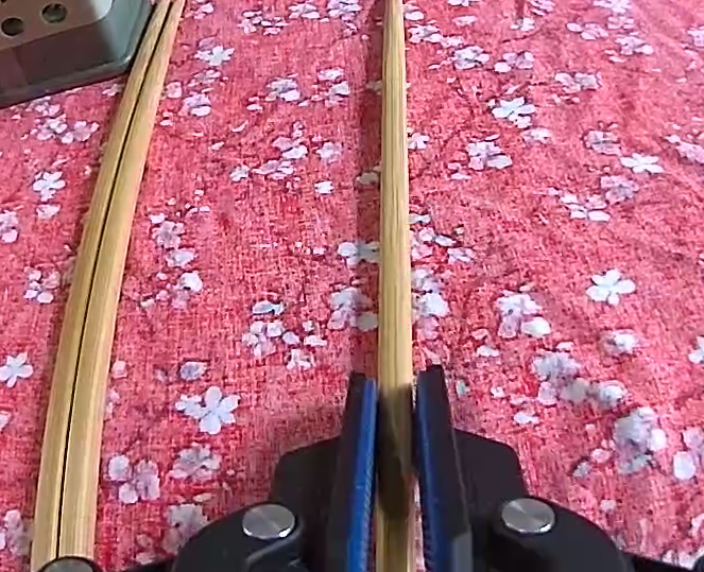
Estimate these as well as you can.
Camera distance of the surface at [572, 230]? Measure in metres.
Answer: Approximately 0.153 metres.
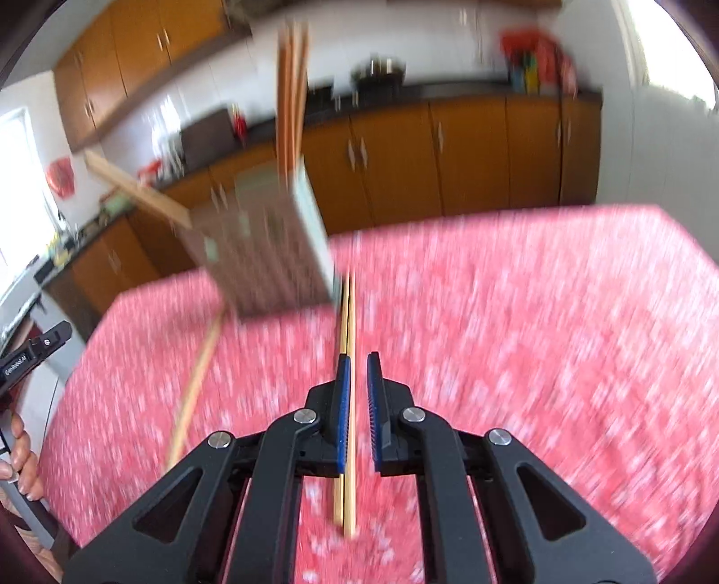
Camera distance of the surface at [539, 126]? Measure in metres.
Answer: Approximately 1.052 metres.
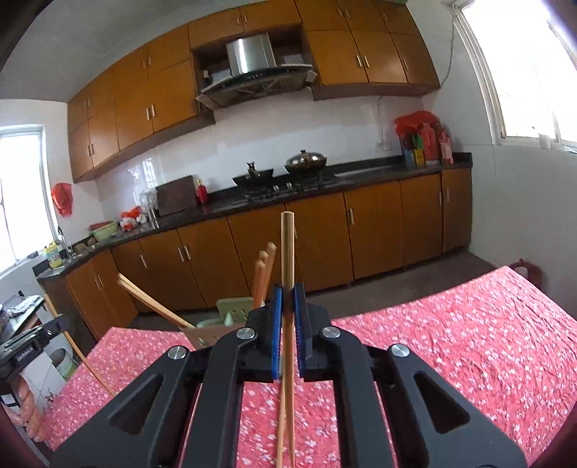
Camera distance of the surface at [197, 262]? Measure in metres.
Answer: Approximately 1.498 metres.
